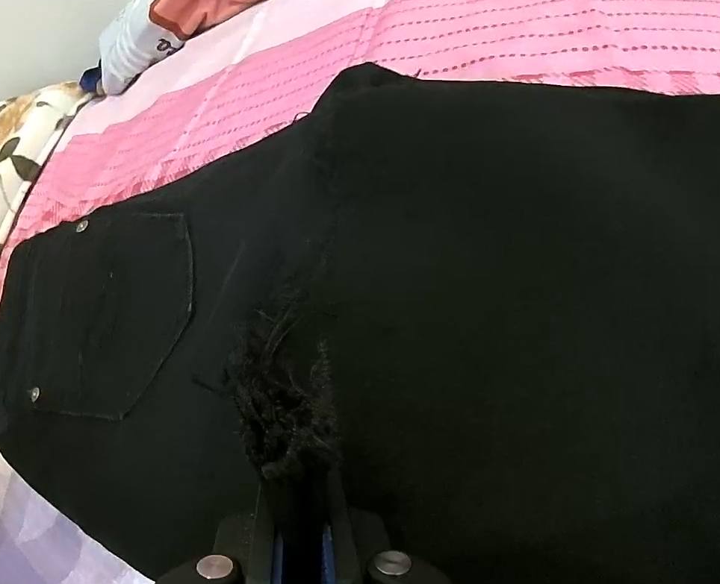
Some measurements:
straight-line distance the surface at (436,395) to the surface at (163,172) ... 26 centimetres
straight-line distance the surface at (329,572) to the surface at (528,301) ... 8 centimetres
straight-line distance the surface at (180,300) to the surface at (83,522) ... 11 centimetres
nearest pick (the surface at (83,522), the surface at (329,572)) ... the surface at (329,572)
